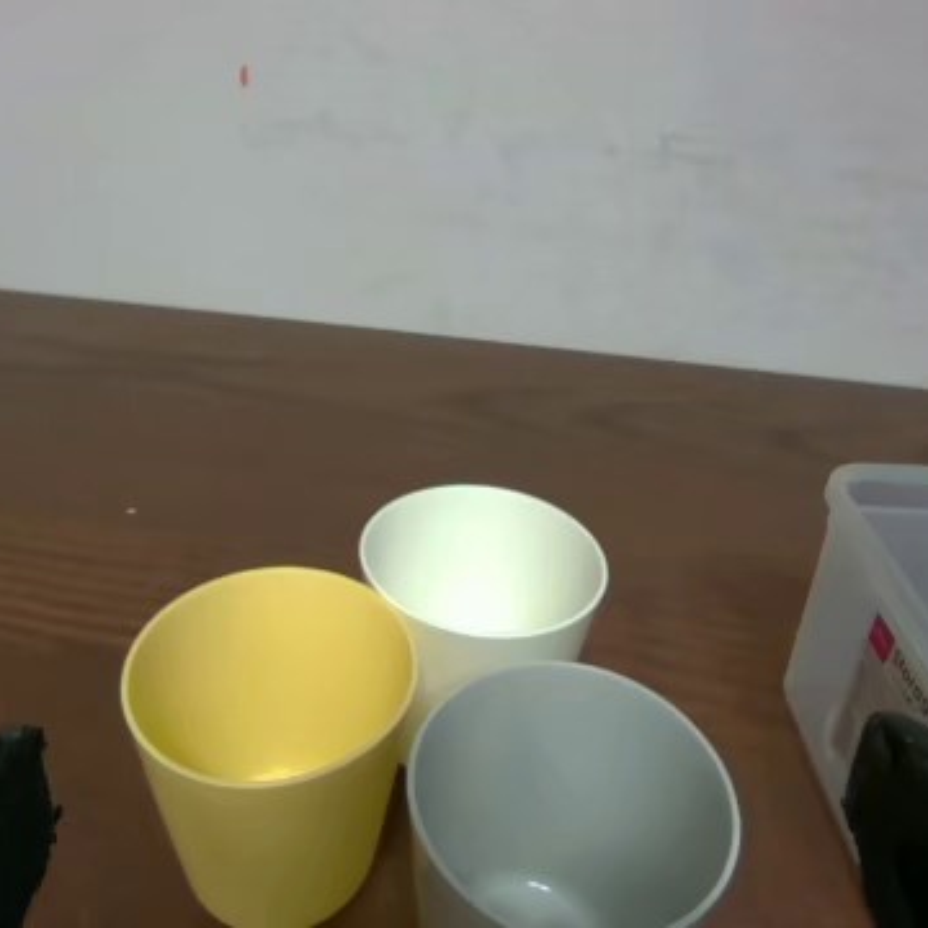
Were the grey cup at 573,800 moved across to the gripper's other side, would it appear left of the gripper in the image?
Yes.

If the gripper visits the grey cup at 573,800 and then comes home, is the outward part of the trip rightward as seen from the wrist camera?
Yes.

